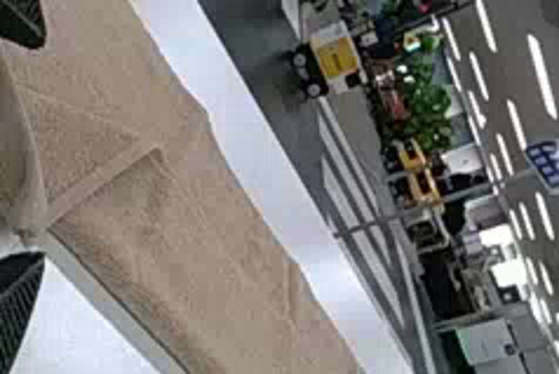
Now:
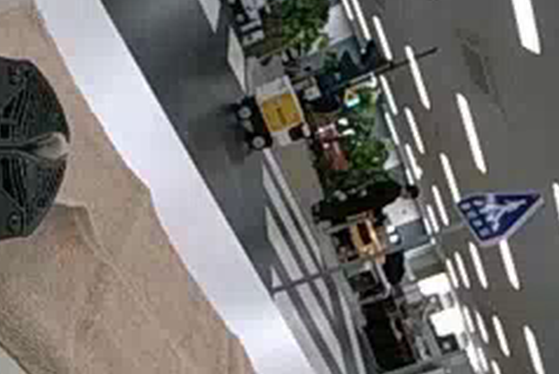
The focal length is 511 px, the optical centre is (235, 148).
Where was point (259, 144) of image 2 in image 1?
[315, 92]
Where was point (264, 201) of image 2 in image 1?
[320, 150]
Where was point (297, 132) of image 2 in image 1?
[353, 79]
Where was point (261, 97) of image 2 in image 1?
[317, 43]
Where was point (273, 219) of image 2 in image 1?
[329, 168]
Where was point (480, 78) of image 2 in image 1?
[555, 16]
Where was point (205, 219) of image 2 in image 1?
[263, 148]
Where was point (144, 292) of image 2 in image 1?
[203, 209]
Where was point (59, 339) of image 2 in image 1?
[120, 241]
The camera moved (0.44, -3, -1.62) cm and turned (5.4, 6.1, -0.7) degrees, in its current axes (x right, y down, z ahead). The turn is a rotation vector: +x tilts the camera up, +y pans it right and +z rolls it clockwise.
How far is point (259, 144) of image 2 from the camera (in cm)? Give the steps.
Match in image 1: (315, 92)
Lens distortion: small
With the camera's turn undone = (315, 92) rotated by (-5.4, -6.1, 0.7) degrees = (260, 141)
Parallax in y = 141 − 144 = -3 px, too small to triangulate
Depth ≈ 587.4 cm
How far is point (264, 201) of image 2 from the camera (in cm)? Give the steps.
Match in image 1: (320, 150)
Lens distortion: small
With the camera's turn undone = (320, 150) rotated by (-5.4, -6.1, 0.7) degrees = (265, 199)
Parallax in y = 199 − 201 = -2 px, too small to triangulate
Depth ≈ 545.1 cm
